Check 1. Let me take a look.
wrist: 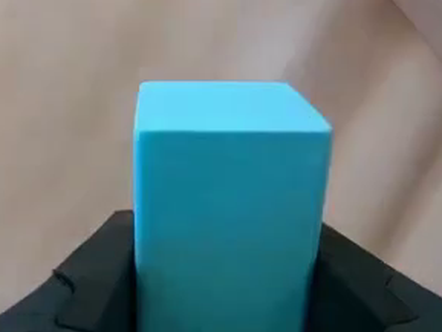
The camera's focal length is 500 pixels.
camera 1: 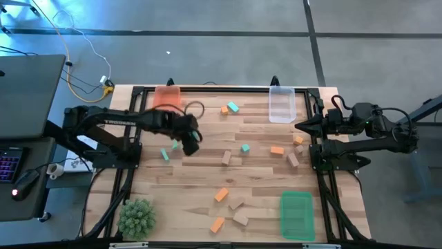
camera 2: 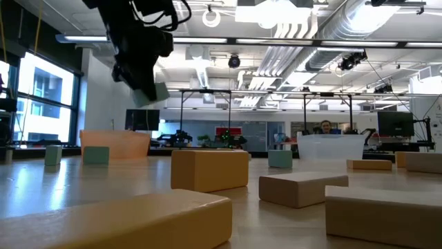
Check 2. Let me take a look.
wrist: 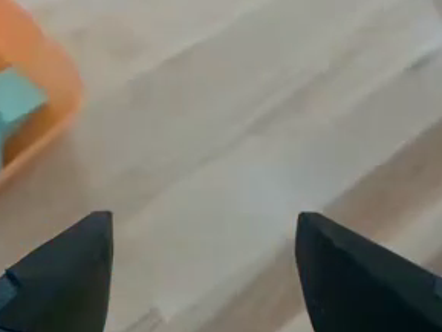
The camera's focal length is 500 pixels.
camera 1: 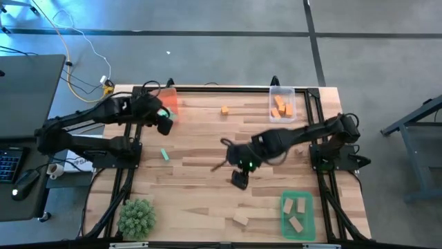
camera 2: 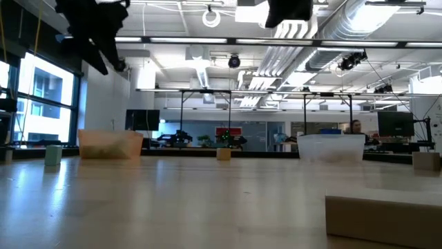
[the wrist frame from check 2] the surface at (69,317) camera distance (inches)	2.7
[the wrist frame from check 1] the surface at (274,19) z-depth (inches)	9.4
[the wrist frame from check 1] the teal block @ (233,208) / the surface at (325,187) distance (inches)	0.6
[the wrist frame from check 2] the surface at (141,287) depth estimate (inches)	11.5
